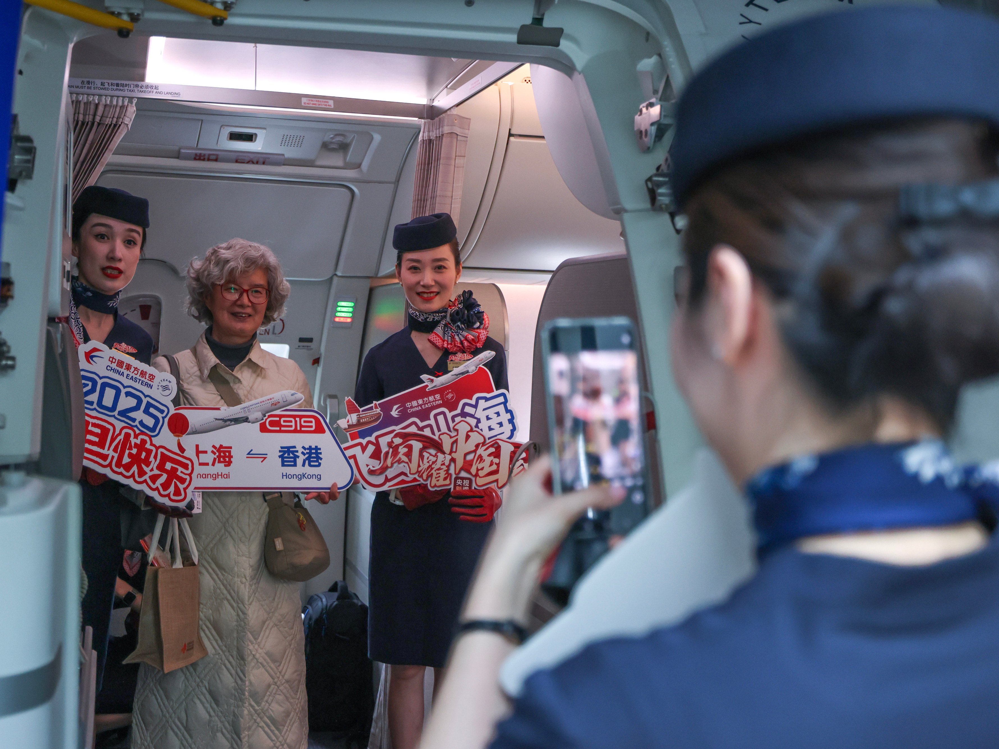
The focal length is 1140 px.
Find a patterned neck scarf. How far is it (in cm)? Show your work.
Pixel: (454, 325)
Endpoints: (408, 324), (488, 324)
Size in the image = 488 - 408 = 80 px
Actual size: about 22.8 cm
Depth = focal length * actual size / size in the image = 1140 * 22.8 / 80 = 324.9 cm
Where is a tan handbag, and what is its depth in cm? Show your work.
Pixel: (284, 520)
Endpoints: (215, 366), (309, 577)
Size in the image = sqrt((309 - 215)^2 + (577 - 366)^2) = 231 px
Actual size: about 59.6 cm
Depth = focal length * actual size / size in the image = 1140 * 59.6 / 231 = 294.1 cm
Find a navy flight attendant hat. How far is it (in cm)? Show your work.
Pixel: (110, 207)
Endpoints: (73, 205), (147, 208)
Size in the image = sqrt((147 - 73)^2 + (208 - 205)^2) = 74 px
Actual size: about 20.0 cm
Depth = focal length * actual size / size in the image = 1140 * 20.0 / 74 = 308.1 cm
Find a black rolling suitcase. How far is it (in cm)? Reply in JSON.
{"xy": [338, 663], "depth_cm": 361.3}
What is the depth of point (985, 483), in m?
1.355
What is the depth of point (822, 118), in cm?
127.3
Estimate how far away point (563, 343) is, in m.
1.496
